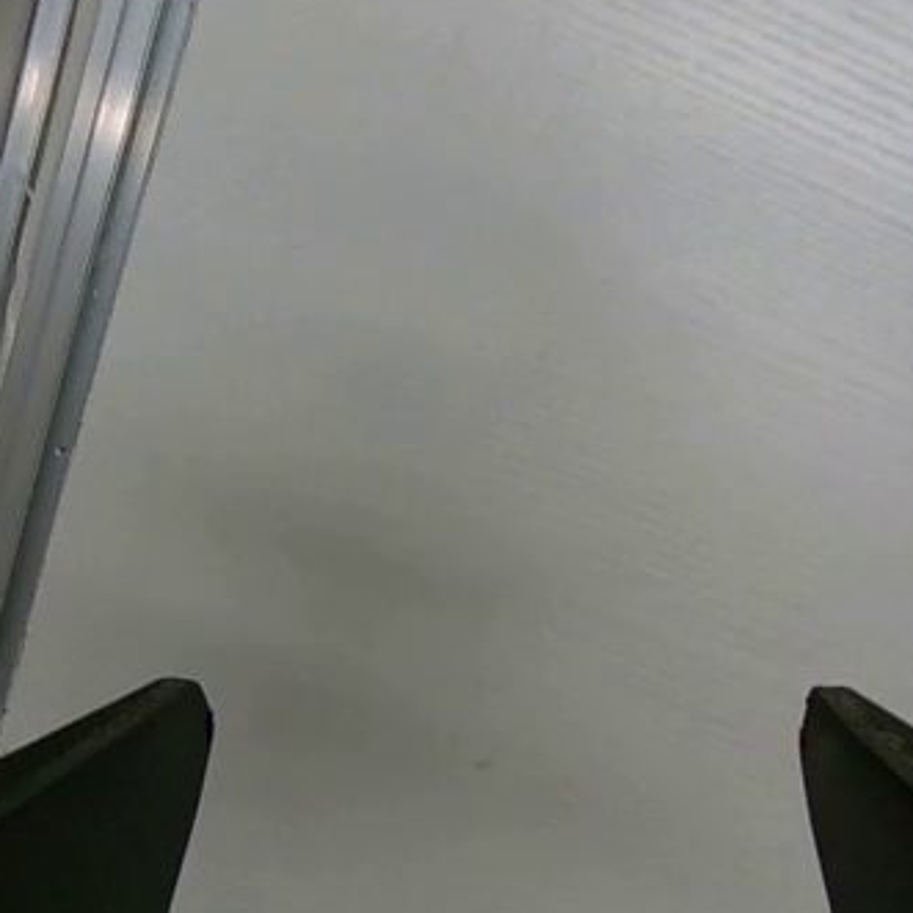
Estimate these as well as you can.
In the photo, the aluminium rail at pixel (45, 329) is found to the left of the gripper.
Along the tool axis, the aluminium rail at pixel (45, 329) sits beyond the tool tip by 8.1 in.
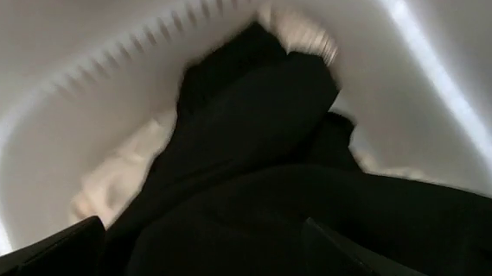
In the photo, the beige garment at pixel (124, 178) is found to the left of the gripper.
Along the tool axis, the beige garment at pixel (124, 178) sits beyond the tool tip by 5.0 in.
